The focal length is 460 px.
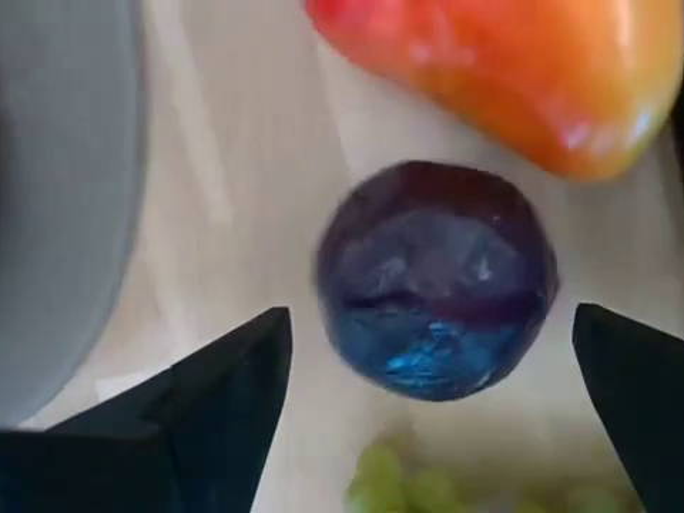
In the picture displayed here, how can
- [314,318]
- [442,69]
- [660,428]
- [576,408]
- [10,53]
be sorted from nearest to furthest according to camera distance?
[660,428]
[442,69]
[576,408]
[314,318]
[10,53]

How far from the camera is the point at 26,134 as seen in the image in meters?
0.189

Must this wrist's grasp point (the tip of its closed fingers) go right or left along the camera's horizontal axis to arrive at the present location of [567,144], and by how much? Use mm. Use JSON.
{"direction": "right", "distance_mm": 28}

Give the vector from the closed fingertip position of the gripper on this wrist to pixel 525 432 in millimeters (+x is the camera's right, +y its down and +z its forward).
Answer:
(38, 38, 33)

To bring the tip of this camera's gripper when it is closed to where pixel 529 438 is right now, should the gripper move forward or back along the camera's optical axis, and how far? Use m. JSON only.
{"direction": "forward", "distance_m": 0.033}

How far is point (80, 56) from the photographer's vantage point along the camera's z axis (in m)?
0.175

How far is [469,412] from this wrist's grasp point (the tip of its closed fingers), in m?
0.055

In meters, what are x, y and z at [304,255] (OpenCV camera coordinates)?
(-0.012, 0.000, 0.157)

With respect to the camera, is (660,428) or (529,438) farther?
(529,438)

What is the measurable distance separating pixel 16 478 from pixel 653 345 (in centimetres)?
9.0

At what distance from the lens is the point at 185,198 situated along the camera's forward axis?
0.170m

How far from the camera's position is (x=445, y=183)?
10.7 centimetres

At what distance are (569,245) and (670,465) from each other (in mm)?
71

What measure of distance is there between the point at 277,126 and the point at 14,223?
0.413 ft

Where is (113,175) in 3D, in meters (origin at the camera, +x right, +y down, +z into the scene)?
(-0.085, -0.030, 0.179)

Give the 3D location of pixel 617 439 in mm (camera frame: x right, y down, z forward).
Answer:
(53, 35, 82)

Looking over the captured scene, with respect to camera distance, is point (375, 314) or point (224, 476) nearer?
point (224, 476)

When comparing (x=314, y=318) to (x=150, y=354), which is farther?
(x=150, y=354)

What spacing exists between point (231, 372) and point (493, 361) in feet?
0.193

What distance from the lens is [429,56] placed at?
9.9 cm

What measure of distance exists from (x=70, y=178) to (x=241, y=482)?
15.3 centimetres

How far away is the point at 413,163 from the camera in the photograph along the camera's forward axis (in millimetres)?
117

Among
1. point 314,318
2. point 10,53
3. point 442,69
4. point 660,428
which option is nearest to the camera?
point 660,428

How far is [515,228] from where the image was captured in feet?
0.330

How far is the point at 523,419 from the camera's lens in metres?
0.140

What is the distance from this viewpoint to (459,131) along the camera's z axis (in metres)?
0.134

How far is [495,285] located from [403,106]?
6.8 cm
